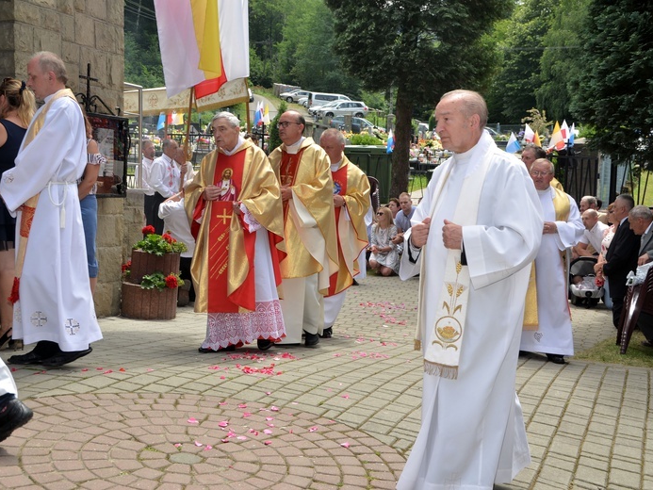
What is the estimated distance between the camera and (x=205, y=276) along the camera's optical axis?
7.12 metres

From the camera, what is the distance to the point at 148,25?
6360 cm

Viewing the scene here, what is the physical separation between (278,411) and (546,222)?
12.5ft

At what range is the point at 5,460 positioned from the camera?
4.04 metres

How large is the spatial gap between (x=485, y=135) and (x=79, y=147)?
3.11m

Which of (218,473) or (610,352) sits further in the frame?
(610,352)

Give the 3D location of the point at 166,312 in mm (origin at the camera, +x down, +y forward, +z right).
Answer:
(746, 9224, -1773)

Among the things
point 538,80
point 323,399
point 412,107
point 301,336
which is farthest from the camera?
point 538,80

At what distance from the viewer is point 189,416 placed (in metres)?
4.96

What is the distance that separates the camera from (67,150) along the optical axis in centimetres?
583

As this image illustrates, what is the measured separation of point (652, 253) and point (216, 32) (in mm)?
5217

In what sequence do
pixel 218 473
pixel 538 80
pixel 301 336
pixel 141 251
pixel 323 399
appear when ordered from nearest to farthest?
1. pixel 218 473
2. pixel 323 399
3. pixel 301 336
4. pixel 141 251
5. pixel 538 80

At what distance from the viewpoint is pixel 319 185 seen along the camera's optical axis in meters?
7.82

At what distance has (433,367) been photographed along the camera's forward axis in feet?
12.8

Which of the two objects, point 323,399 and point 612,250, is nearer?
point 323,399

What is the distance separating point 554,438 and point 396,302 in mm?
6771

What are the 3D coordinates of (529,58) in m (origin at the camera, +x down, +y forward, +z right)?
(-15.36, 68.84, 16.72)

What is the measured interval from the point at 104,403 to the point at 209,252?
2292 millimetres

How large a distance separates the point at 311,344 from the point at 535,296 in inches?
84.4

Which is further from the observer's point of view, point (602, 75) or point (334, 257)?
point (602, 75)

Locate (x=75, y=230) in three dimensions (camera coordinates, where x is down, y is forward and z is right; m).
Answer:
(-0.10, 5.88, -1.77)

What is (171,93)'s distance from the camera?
27.3 feet

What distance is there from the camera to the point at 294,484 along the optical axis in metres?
4.02
